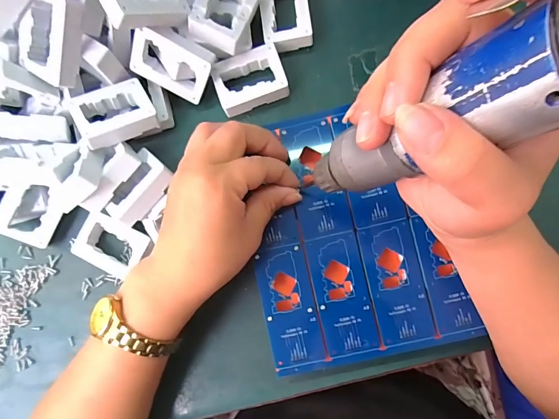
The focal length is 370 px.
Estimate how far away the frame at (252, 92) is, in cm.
30.1
